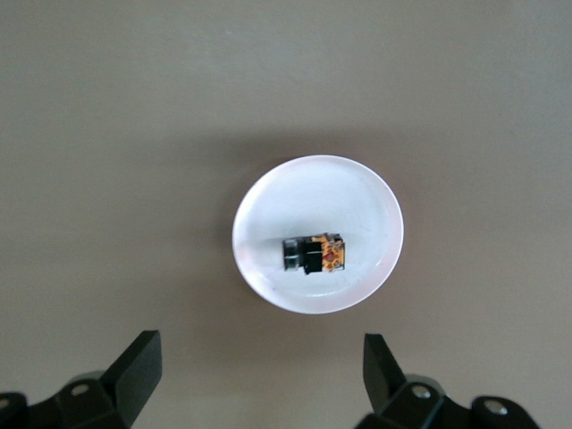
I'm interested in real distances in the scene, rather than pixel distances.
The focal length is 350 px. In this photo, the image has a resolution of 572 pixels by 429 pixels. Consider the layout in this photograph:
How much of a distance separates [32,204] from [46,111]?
0.332 feet

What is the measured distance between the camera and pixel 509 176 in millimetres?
381

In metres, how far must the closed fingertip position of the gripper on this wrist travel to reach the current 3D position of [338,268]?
0.23

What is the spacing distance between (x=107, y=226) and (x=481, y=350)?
19.34 inches

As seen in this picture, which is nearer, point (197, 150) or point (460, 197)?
point (197, 150)

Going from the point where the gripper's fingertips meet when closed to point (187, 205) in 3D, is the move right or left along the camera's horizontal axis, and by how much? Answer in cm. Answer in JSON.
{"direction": "left", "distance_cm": 9.9}

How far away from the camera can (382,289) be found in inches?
16.51

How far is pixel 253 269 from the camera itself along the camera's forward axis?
393 millimetres

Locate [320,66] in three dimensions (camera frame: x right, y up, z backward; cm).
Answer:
(3.1, 14.6, -33.6)

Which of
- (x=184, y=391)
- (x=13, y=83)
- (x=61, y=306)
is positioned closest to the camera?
(x=13, y=83)

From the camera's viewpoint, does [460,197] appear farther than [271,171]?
Yes

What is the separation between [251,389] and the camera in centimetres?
45.8

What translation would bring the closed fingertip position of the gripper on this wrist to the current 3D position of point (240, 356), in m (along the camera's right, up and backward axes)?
(-0.050, -0.120, -0.277)

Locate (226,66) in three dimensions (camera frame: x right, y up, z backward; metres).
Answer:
(-0.059, 0.144, -0.332)

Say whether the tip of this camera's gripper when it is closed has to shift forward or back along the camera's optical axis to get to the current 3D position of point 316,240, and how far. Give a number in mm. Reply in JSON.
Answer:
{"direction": "forward", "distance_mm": 216}

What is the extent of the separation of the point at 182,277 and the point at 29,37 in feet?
0.91

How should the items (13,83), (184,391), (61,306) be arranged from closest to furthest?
1. (13,83)
2. (61,306)
3. (184,391)

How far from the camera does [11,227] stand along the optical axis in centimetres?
37.3

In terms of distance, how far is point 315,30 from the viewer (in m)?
0.33

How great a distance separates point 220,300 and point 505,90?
387 millimetres

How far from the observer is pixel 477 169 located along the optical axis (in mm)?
377

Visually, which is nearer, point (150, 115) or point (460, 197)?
point (150, 115)

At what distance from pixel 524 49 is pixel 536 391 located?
0.45m

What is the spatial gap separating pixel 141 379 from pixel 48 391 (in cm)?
43.9

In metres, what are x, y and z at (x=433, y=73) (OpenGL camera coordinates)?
(0.146, 0.142, -0.343)

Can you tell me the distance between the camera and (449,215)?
0.39m

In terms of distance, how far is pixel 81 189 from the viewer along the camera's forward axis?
363 mm
